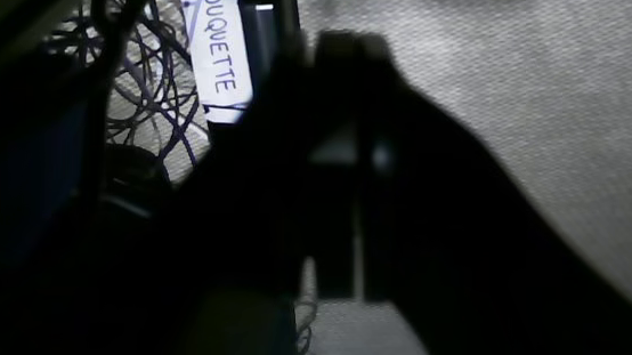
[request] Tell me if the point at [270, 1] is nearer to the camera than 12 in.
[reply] No
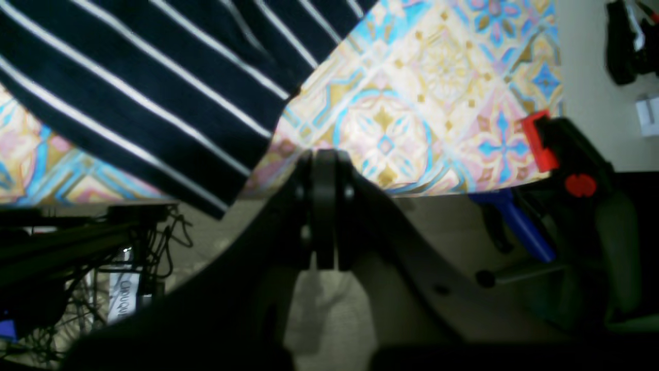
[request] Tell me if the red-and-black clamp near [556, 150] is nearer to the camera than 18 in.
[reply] Yes
